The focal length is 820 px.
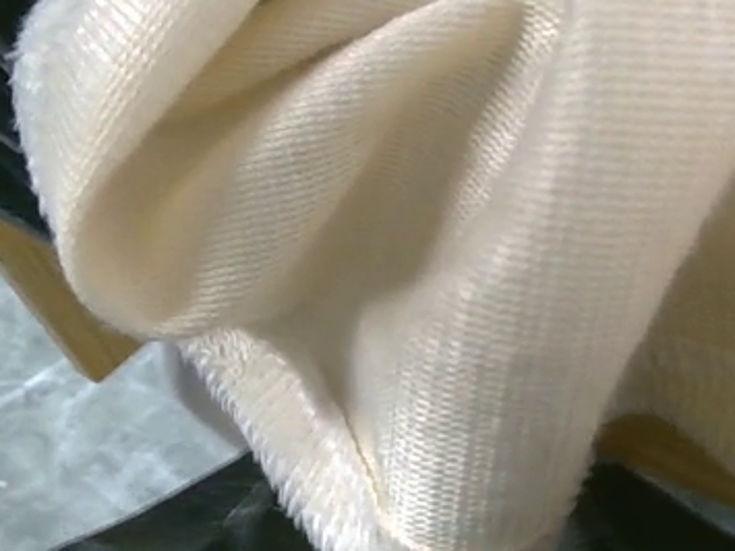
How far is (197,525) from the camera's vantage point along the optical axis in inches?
3.39

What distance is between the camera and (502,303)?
6.3 cm

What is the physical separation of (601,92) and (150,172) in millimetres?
39

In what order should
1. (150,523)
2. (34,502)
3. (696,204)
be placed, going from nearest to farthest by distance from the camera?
(696,204) → (150,523) → (34,502)

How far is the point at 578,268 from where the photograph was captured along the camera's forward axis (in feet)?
0.206

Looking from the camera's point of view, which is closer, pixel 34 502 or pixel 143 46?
pixel 143 46

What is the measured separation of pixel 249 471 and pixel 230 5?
57mm

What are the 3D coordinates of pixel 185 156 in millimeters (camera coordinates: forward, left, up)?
(75, 16, 10)

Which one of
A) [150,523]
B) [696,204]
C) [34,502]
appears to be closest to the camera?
[696,204]

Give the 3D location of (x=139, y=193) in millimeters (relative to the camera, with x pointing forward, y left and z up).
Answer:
(73, 19, 7)

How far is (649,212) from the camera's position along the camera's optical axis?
6.2 cm

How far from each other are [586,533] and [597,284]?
3.2 cm

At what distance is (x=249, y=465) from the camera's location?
106mm

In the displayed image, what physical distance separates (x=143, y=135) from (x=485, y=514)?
43mm

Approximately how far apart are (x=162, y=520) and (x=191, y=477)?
8.63 inches

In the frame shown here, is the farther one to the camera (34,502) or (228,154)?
(34,502)

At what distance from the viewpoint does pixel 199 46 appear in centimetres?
7.0

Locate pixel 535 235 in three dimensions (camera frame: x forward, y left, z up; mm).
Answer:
(62, -13, 3)

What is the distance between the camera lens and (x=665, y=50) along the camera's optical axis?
0.206 ft

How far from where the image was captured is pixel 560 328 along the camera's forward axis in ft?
0.210

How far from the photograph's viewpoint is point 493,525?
0.232 feet
